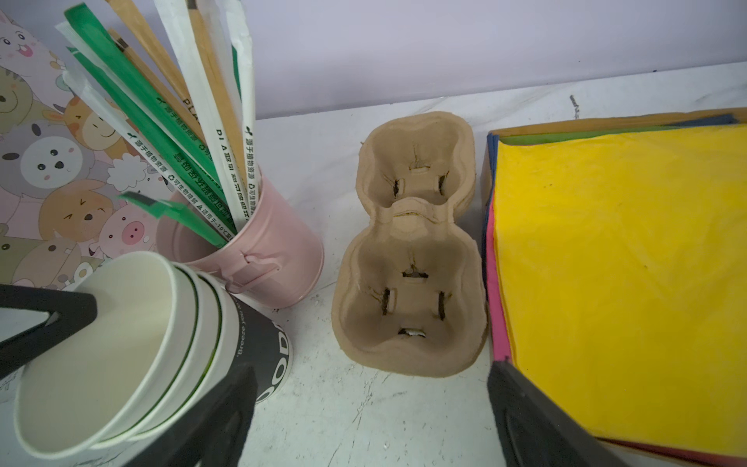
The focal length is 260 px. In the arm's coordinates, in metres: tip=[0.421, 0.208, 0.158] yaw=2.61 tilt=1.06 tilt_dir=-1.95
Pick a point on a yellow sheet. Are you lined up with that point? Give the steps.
Yellow sheet: at (621, 213)
Spot straight below the gripper: (416, 396)
Error right in the picture ≈ 0.161 m
Error up in the picture ≈ 0.101 m
Picture right, in the arm's axes = (cos(yaw), sin(yaw)) = (cos(2.61), sin(2.61)) = (-0.862, 0.507)
Picture up, in the arm's axes = (-sin(yaw), cos(yaw)) = (-0.507, -0.862)
Move = error right × picture right + error up × picture up = 0.161 × (-0.862, 0.507) + 0.101 × (-0.507, -0.862) = (-0.190, -0.005) m
New position = tip + move = (0.421, 0.208) + (-0.190, -0.005) = (0.231, 0.203) m
Length of the move = √((-0.190)² + (-0.005)²) = 0.190 m
Lined up (within 0.02 m)? 0.190 ≥ 0.02, so no
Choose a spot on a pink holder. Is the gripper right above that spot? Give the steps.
Pink holder: at (268, 263)
Spot straight below the gripper: (416, 396)
Error right in the picture ≈ -0.100 m
Error up in the picture ≈ 0.081 m
Picture right, in the arm's axes = (cos(yaw), sin(yaw)) = (cos(2.61), sin(2.61)) = (-0.862, 0.507)
Picture up, in the arm's axes = (-sin(yaw), cos(yaw)) = (-0.507, -0.862)
Move = error right × picture right + error up × picture up = -0.100 × (-0.862, 0.507) + 0.081 × (-0.507, -0.862) = (0.045, -0.121) m
New position = tip + move = (0.421, 0.208) + (0.045, -0.121) = (0.466, 0.087) m
Length of the move = √(0.045² + (-0.121)²) = 0.129 m
Lined up (within 0.02 m)? 0.129 ≥ 0.02, so no
